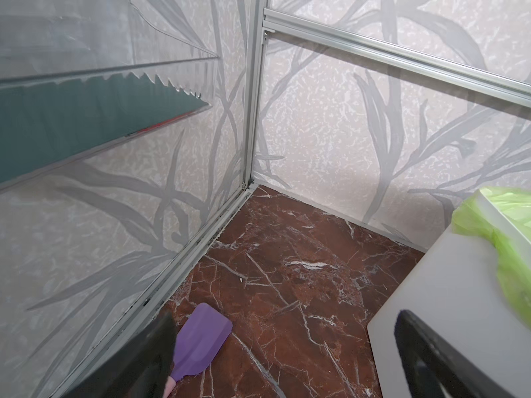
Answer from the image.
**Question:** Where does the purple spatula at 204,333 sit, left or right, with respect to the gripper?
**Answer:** left

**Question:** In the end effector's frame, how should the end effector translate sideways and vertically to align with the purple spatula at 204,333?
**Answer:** 12.8 cm to the left; 25.5 cm down

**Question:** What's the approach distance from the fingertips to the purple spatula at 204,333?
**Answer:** about 17.0 cm

